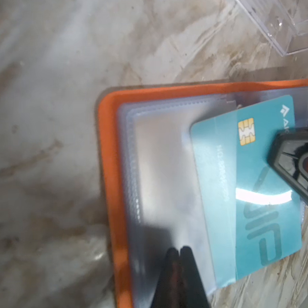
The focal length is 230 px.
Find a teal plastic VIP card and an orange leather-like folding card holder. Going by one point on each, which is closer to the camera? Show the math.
Teal plastic VIP card: at (245, 199), depth ~ 11.4 cm
Orange leather-like folding card holder: at (110, 164), depth ~ 8.4 cm
Depths: 8.4 < 11.4
Closer: orange leather-like folding card holder
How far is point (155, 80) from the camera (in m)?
0.09
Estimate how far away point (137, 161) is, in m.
0.09
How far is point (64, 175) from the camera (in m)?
0.08
